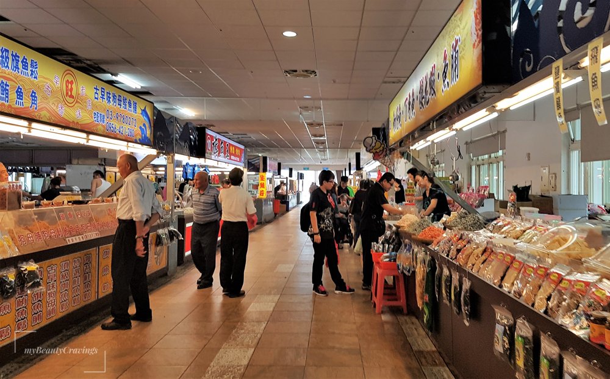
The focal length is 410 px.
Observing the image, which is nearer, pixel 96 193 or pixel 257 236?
pixel 96 193

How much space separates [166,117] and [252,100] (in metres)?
4.55

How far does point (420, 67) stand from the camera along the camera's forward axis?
15.6 feet

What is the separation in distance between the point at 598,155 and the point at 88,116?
6414mm

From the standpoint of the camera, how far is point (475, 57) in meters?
2.87

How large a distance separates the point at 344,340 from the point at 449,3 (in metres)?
4.43

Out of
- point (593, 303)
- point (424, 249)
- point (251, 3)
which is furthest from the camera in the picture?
point (251, 3)

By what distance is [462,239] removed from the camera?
123 inches

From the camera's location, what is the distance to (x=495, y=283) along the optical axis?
7.55 feet

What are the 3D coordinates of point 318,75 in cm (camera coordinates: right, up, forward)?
(28, 238, 866)

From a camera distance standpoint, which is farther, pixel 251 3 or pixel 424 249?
pixel 251 3

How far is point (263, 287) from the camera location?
18.9 ft

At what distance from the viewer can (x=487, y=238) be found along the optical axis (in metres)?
2.82

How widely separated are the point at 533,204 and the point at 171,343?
5.81m

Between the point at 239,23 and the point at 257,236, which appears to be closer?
the point at 239,23

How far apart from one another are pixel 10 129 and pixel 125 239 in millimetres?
1490

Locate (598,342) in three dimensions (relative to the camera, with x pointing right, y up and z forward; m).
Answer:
(1.02, -0.53, 1.43)

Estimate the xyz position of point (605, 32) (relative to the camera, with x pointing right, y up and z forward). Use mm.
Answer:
(1294, 675, 1778)

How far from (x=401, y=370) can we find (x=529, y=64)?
7.67ft

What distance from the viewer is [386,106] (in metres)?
11.1

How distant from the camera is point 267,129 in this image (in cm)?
1488

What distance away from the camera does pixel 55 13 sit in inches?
230

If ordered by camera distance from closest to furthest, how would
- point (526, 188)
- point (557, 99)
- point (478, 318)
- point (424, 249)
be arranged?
point (557, 99)
point (478, 318)
point (424, 249)
point (526, 188)
